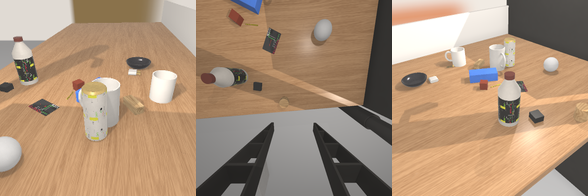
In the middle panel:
How far does the bottle near <225, 77> sit from the ball near <322, 29>? -> 14.5 inches
Compute the depth of the bottle near <225, 77> in camera coordinates. -> 11.0 inches
Could you estimate how far the card near <271, 41> is from the camera? -> 14.5 inches
What is the distance between the camera and the spot at pixel <346, 118>? -> 61.1 inches
Guess how far the cube near <236, 17> is from the lens. -> 12.6 inches
What depth would a depth sensor at the camera report for the block near <257, 86>? -> 15.8 inches
What distance is there between the block near <257, 86> and the cube near <236, 17>? -> 10.2 inches
